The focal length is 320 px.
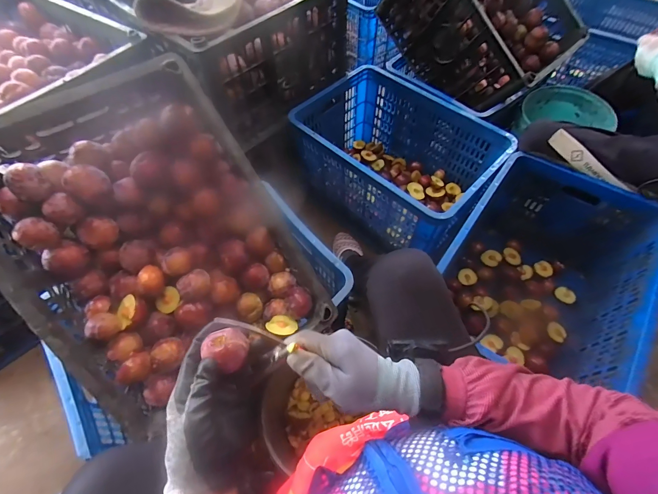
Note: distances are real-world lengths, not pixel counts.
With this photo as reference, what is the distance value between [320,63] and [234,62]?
308 mm

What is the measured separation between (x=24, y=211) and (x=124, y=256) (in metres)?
0.14

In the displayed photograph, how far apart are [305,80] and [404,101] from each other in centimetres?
33.4

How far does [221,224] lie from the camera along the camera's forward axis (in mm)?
591

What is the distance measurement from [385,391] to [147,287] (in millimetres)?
422

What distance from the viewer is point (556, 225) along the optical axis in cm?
88.2

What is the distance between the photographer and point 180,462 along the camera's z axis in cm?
28.8

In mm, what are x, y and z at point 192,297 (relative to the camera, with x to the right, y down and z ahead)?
(-223, 83, 527)

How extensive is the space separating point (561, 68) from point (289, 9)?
1.13 meters

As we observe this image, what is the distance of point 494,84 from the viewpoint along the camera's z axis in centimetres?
91.3

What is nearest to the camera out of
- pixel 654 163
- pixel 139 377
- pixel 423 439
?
pixel 423 439

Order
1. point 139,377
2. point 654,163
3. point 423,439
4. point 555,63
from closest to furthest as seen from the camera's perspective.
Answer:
point 423,439
point 139,377
point 654,163
point 555,63

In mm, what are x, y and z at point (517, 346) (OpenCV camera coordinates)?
(491, 260, 842)

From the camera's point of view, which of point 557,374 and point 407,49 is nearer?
point 557,374

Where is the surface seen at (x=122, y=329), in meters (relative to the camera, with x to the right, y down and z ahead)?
(-0.333, 0.134, 0.522)

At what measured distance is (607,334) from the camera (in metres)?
0.68

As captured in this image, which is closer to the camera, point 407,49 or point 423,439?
point 423,439

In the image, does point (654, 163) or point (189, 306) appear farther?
point (654, 163)

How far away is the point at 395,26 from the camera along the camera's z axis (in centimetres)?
102.9

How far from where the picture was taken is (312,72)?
932 millimetres

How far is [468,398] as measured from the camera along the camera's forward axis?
319mm

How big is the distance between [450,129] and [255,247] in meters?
0.72

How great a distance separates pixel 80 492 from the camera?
369mm
